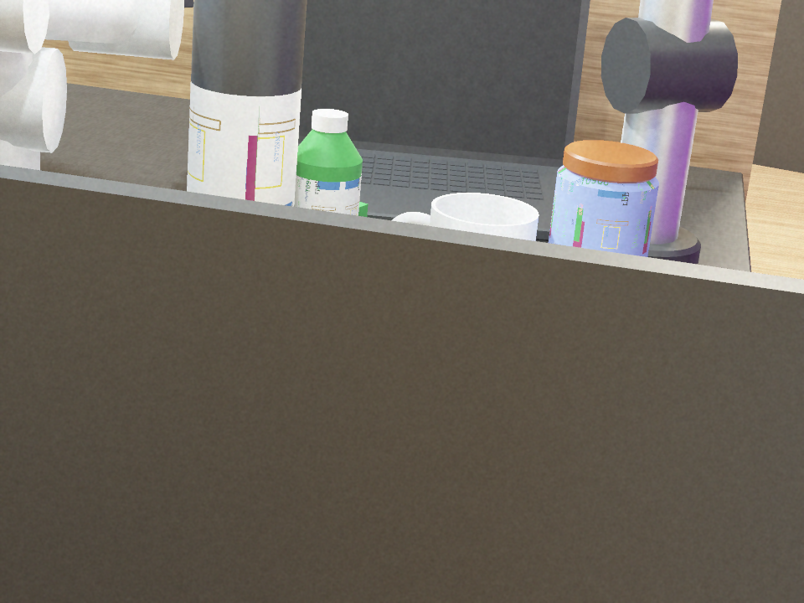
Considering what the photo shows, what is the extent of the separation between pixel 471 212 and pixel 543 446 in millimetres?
515

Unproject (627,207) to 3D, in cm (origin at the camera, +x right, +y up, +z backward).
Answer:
(17.0, 7.1, -110.4)

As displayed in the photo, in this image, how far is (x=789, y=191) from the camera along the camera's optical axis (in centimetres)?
429.8

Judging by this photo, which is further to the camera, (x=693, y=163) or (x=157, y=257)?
(x=693, y=163)

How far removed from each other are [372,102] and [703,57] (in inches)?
17.42

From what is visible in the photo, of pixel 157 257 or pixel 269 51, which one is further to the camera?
pixel 269 51

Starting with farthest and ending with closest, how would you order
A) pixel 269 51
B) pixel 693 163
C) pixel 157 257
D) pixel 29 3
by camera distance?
pixel 693 163
pixel 269 51
pixel 29 3
pixel 157 257

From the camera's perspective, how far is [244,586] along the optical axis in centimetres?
75.6

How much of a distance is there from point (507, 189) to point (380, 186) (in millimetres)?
128

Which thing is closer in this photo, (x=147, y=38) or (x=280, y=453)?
(x=280, y=453)

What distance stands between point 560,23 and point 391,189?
269 millimetres

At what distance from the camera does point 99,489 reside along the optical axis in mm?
753

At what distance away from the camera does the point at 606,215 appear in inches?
43.50

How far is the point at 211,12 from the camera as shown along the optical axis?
1117mm

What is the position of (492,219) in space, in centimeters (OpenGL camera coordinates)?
(7.4, 6.6, -119.3)

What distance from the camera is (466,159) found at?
1.561 meters

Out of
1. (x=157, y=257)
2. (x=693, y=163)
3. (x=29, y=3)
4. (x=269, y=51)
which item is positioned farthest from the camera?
(x=693, y=163)

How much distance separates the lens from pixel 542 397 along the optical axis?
0.688 meters

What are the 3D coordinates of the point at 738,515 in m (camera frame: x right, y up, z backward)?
(0.158, -0.101, -0.689)

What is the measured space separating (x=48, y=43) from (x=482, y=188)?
2.098ft

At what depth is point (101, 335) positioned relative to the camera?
0.722m

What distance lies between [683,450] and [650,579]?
7.0 cm

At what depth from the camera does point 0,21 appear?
957 millimetres
